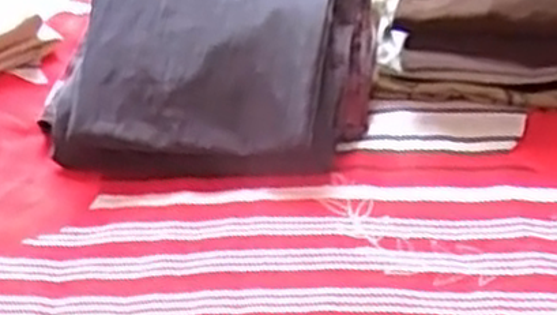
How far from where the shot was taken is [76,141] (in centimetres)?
80.4

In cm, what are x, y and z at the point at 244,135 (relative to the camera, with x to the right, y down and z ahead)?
(-2.8, -1.8, 79.3)

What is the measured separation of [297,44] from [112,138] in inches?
6.87

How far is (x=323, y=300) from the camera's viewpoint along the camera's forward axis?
67.5 cm

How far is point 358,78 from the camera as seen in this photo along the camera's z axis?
2.787 ft

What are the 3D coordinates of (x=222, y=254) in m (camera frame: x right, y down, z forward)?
(-0.042, 0.072, 0.719)

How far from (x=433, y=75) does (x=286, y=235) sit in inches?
9.32

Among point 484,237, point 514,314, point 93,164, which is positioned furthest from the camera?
point 93,164

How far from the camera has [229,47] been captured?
83.5 centimetres

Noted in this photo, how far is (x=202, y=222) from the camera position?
2.455 feet

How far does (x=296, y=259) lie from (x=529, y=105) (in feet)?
0.951

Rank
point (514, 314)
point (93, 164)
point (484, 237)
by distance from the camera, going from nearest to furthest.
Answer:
point (514, 314), point (484, 237), point (93, 164)

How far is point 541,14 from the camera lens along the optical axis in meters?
0.821

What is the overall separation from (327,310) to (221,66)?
25.6 cm

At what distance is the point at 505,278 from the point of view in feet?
2.252

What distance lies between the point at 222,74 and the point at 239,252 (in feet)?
0.582

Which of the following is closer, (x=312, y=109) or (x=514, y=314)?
(x=514, y=314)

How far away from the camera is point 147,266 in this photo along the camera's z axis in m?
0.715

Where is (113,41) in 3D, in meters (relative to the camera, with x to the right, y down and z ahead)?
(-0.146, -0.102, 0.845)

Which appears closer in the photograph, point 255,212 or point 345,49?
point 255,212

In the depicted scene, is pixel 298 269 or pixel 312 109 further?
pixel 312 109

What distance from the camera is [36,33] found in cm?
96.6

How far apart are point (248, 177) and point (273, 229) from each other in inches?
2.64
